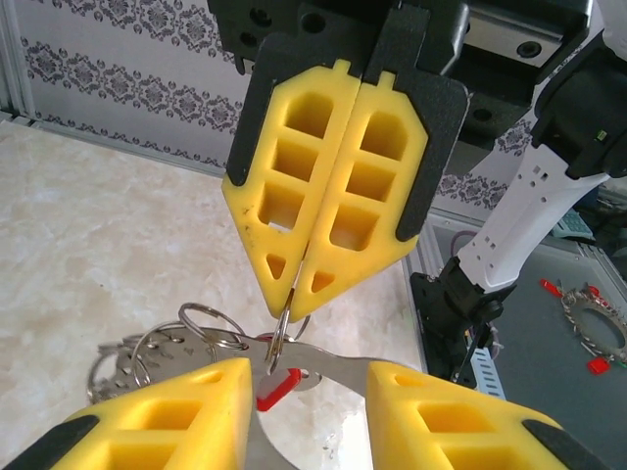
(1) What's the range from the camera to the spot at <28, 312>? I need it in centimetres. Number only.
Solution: 43.2
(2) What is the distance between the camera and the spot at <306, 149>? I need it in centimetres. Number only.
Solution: 9.7
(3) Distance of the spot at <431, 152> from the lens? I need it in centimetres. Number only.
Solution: 9.5
